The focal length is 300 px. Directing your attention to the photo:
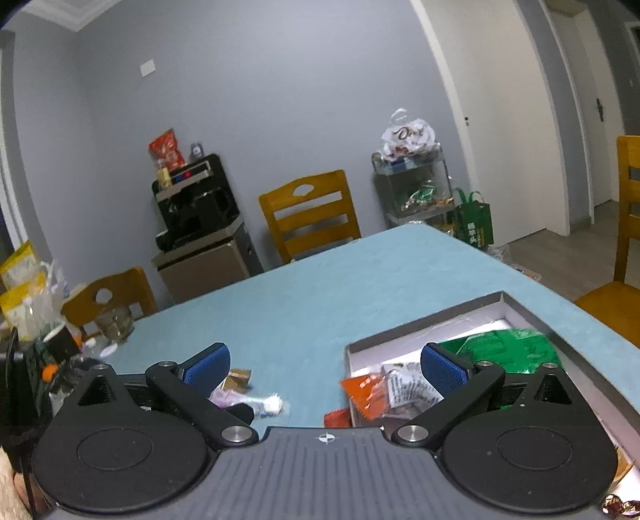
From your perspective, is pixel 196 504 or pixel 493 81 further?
pixel 493 81

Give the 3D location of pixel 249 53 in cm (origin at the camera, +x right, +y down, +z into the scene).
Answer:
(-41.4, -116.2, 120.4)

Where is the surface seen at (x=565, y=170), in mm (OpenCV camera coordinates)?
(1733, -765, 1562)

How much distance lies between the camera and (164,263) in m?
1.212

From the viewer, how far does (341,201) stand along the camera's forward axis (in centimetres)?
136.7

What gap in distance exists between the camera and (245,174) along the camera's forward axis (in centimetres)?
144.4

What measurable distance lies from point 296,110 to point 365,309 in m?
1.293

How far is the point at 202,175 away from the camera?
4.281 ft

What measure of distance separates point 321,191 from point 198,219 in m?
0.633

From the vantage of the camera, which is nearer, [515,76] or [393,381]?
[393,381]

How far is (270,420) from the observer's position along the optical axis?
0.933 ft

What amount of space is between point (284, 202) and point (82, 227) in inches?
41.75

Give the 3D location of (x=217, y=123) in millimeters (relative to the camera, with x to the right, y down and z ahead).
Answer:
(-575, -787, 1330)

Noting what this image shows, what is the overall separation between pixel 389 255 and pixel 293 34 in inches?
55.06

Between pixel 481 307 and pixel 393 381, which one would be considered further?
pixel 481 307

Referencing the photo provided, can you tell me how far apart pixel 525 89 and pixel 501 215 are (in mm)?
984

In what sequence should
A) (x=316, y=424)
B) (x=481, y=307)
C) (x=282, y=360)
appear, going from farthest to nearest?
(x=282, y=360), (x=481, y=307), (x=316, y=424)

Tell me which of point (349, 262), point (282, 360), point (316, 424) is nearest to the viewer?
point (316, 424)

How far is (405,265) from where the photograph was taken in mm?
521

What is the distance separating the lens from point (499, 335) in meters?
0.194

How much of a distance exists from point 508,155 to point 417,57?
900mm

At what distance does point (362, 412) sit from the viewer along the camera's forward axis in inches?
8.52

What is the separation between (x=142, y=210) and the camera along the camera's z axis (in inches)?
56.19
